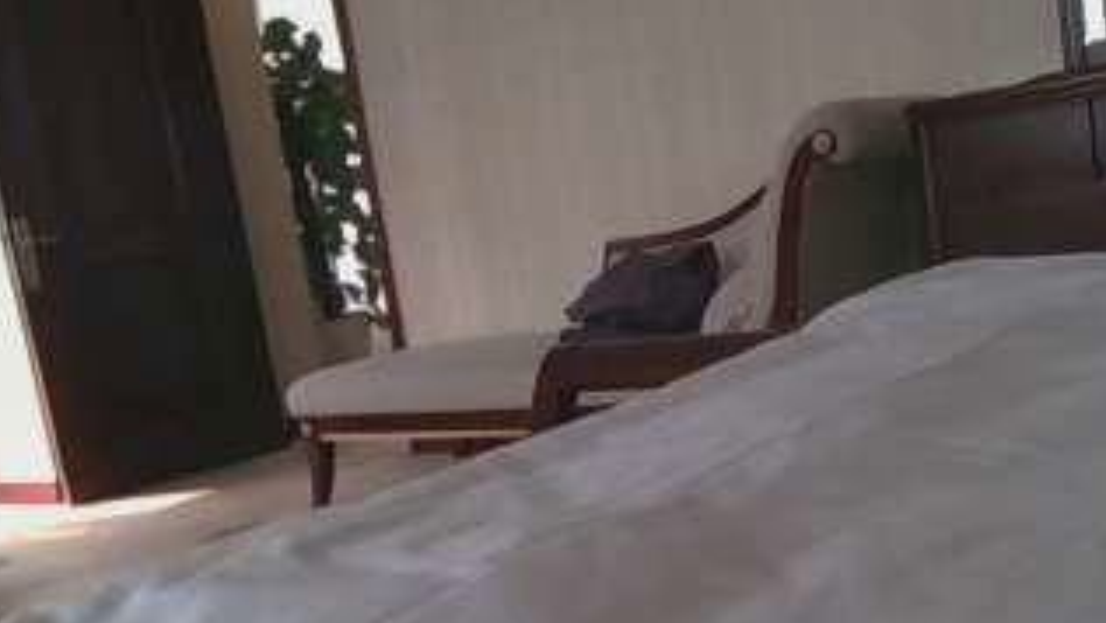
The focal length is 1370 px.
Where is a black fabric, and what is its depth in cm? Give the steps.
Pixel: (656, 288)
Endpoints: (567, 308), (715, 284)
Span in the image = √((715 - 567)² + (308 - 284)²) = 150 px
Actual span ≈ 39.9 cm
Depth = focal length · actual span / span in the image = 1370 · 39.9 / 150 = 364.4 cm
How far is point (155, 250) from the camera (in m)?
4.989
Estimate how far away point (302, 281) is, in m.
5.453
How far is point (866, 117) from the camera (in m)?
2.964
